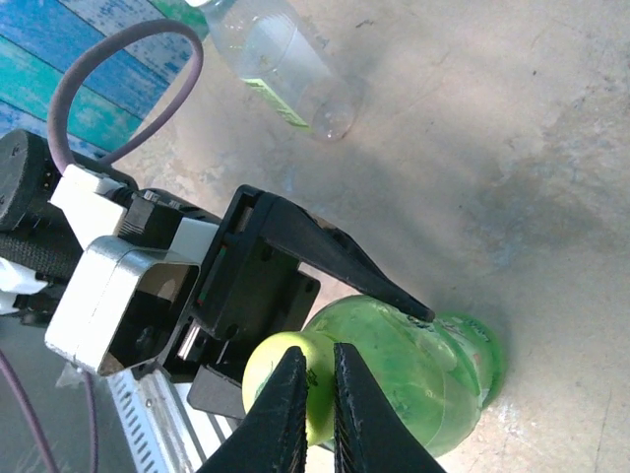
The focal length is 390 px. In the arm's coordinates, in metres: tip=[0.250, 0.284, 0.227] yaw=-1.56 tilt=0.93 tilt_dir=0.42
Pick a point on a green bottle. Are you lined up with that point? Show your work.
Green bottle: at (438, 370)
Where the gripper would land, going straight down: (321, 365)
Error right in the picture ≈ 0.013 m
Error up in the picture ≈ -0.001 m
Picture right, in the arm's axes = (cos(yaw), sin(yaw)) = (cos(-1.56), sin(-1.56)) = (0.011, -1.000)
Picture up, in the arm's axes = (-sin(yaw), cos(yaw)) = (1.000, 0.011)
Move = error right × picture right + error up × picture up = 0.013 × (0.011, -1.000) + (-0.001) × (1.000, 0.011) = (-0.001, -0.013) m
Target = tip + move = (0.250, 0.284) + (-0.001, -0.013) = (0.249, 0.271) m
Distance to move = √((-0.001)² + (-0.013)²) = 0.013 m
Lined up (within 0.02 m)? 0.013 < 0.02, so yes
